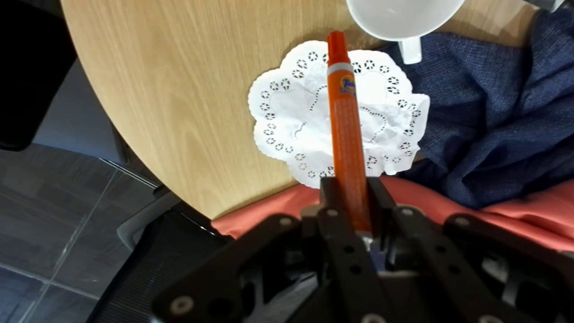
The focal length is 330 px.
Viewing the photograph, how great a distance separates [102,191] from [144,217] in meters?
0.988

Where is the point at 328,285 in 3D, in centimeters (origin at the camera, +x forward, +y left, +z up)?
(9.2, -1.1, -3.4)

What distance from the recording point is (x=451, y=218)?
0.123m

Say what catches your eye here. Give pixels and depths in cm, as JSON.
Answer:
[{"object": "marker", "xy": [348, 134], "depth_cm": 16.4}, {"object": "table", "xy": [153, 85], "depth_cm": 41.3}]

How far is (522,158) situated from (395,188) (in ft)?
0.516

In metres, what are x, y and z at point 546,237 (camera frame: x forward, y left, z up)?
(0.380, -0.297, -0.087)

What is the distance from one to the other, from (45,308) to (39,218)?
74.5cm

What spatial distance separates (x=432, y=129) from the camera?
42.0 centimetres

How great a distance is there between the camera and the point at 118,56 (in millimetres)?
384

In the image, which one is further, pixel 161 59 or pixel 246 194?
pixel 246 194

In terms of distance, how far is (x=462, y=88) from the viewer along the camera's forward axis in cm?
39.7

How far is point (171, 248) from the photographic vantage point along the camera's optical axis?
93.1cm

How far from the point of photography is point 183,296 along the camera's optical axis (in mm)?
85

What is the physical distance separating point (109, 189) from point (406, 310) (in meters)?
1.834

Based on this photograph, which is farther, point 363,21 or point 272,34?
point 272,34

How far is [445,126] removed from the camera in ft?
1.371

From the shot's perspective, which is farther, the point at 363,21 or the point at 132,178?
the point at 132,178

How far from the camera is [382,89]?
15.19 inches
